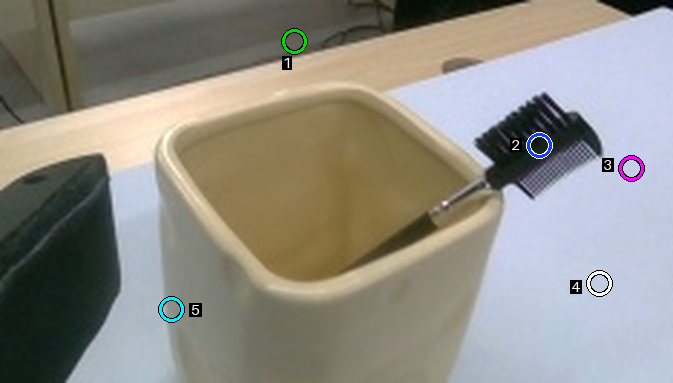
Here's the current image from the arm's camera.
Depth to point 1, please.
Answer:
1.958 m
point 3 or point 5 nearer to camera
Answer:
point 5
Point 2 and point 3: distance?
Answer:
0.255 m
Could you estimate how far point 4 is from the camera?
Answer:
0.304 m
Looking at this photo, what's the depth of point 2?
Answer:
0.162 m
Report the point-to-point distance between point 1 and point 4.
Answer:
1.753 m
